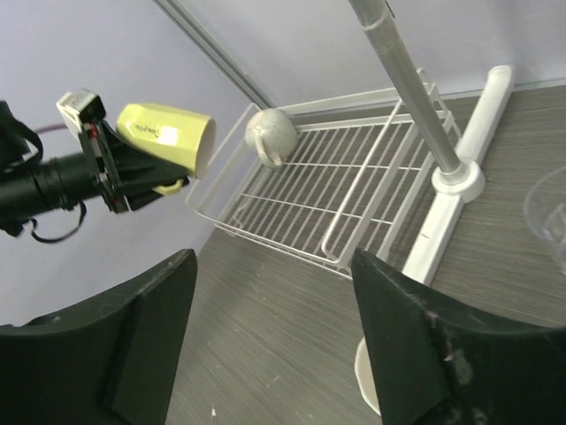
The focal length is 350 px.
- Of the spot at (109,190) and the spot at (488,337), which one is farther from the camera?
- the spot at (109,190)
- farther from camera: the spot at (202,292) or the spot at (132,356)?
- the spot at (202,292)
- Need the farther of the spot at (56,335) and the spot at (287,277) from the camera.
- the spot at (287,277)
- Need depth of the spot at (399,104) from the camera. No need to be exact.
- approx. 40 cm
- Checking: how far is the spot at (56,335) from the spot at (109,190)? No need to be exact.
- approx. 36 cm
